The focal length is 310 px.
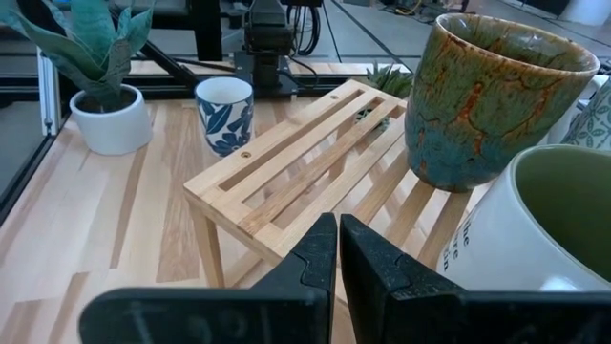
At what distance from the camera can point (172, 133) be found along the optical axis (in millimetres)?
599

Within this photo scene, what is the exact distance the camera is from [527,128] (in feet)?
0.61

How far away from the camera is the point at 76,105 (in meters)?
0.51

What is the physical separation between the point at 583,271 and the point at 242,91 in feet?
1.53

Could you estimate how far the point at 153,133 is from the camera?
594 millimetres

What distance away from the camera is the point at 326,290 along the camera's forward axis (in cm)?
5.8

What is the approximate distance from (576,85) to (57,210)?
58.0 centimetres

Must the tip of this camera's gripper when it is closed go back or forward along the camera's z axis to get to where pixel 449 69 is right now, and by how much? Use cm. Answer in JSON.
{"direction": "forward", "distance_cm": 8.1}

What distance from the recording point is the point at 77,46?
0.42m

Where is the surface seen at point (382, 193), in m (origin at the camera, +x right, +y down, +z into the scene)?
(0.058, 0.016, 0.251)

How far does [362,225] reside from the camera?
9.2 centimetres

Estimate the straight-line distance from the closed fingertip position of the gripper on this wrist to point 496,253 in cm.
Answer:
7.4

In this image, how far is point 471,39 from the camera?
0.23 metres

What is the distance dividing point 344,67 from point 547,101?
2.434 ft

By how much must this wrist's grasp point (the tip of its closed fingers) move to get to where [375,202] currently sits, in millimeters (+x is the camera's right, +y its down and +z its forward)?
(41, 3, 133)

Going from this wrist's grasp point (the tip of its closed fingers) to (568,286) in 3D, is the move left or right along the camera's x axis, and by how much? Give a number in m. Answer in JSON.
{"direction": "right", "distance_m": 0.078}

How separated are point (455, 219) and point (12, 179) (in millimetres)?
620

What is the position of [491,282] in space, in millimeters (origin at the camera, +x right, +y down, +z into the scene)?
(78, 47, 133)

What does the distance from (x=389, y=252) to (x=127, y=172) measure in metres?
0.54

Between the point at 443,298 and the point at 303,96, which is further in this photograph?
the point at 303,96

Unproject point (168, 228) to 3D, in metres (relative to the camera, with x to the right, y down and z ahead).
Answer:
(-0.196, 0.075, 0.426)

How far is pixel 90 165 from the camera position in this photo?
1.672 ft

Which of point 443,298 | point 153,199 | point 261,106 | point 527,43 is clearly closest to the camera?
point 443,298

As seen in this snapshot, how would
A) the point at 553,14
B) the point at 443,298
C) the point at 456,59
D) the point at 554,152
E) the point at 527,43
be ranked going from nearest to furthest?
the point at 443,298 → the point at 554,152 → the point at 456,59 → the point at 527,43 → the point at 553,14

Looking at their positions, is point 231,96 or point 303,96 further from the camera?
point 303,96

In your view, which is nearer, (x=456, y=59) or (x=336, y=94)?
(x=456, y=59)

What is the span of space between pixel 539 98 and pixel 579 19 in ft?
20.79
